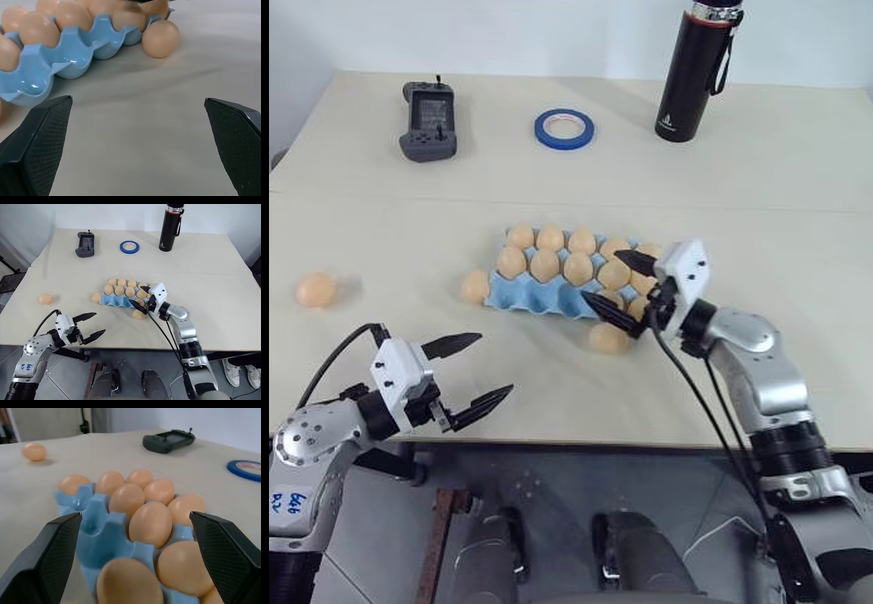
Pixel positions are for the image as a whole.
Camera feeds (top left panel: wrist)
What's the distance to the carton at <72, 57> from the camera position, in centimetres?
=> 21.0 centimetres, roughly.
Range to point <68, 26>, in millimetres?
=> 214 millimetres.
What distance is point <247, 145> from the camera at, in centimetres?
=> Roughly 7.1 centimetres.
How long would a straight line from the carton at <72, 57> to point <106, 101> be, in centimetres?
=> I get 6.6 centimetres.
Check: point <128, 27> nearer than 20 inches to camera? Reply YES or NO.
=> YES
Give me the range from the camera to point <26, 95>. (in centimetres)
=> I'd estimate 16.0 centimetres.
